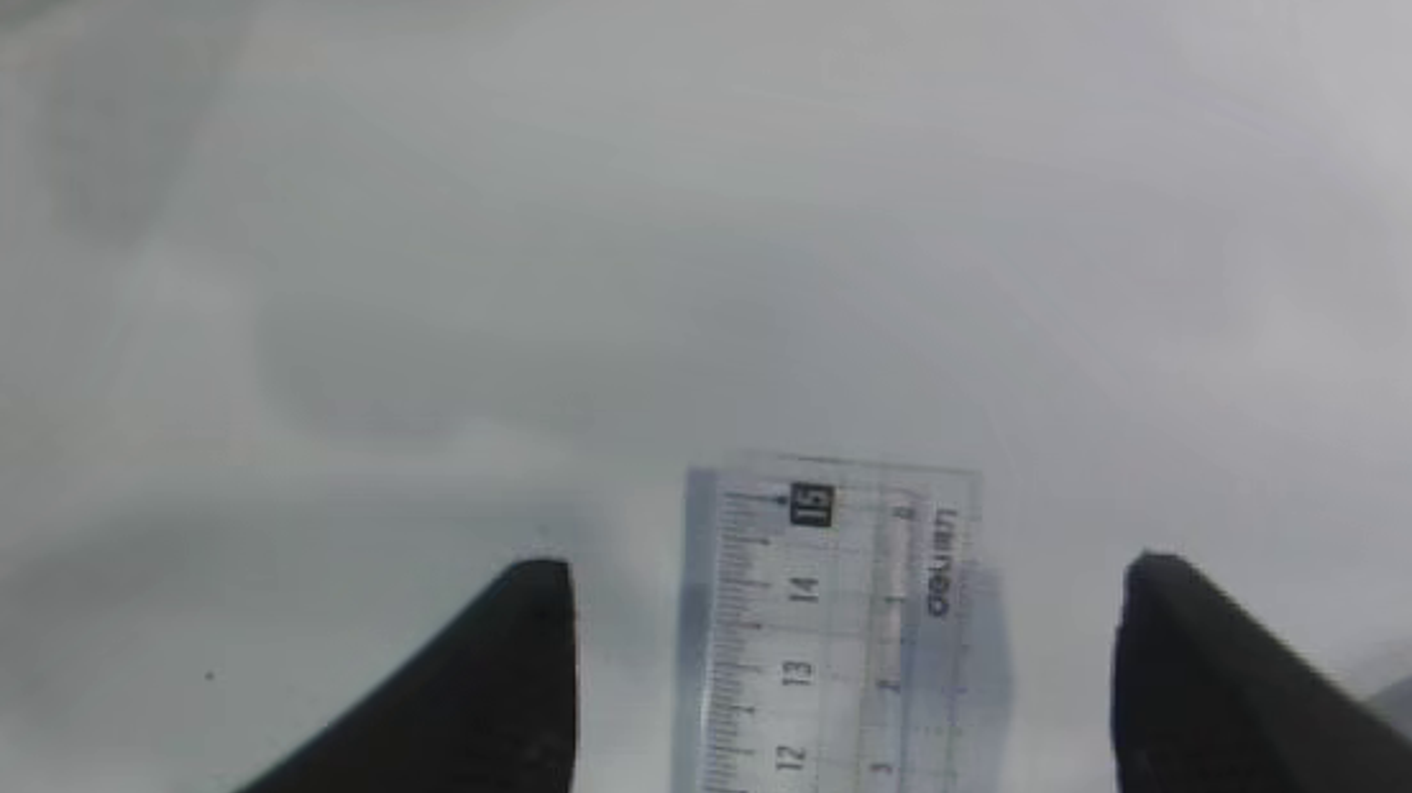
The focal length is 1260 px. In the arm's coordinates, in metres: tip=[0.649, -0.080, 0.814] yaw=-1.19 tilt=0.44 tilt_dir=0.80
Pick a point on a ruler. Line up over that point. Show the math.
Ruler: at (832, 564)
Going straight down, the gripper lands at: (898, 576)
Error right in the picture: about -0.008 m
Error up in the picture: about 0.001 m
Picture right, in the arm's axes = (cos(yaw), sin(yaw)) = (cos(-1.19), sin(-1.19)) = (0.372, -0.928)
Picture up, in the arm's axes = (-sin(yaw), cos(yaw)) = (0.928, 0.372)
Move = error right * picture right + error up * picture up = -0.008 * (0.372, -0.928) + 0.001 * (0.928, 0.372) = (-0.002, 0.008) m
Goal = tip + move = (0.649, -0.080) + (-0.002, 0.008) = (0.647, -0.072) m
Distance to move = sqrt((-0.002)^2 + 0.008^2) = 0.008 m
Lined up to begin with (within 0.02 m)? 0.008 < 0.02, so yes
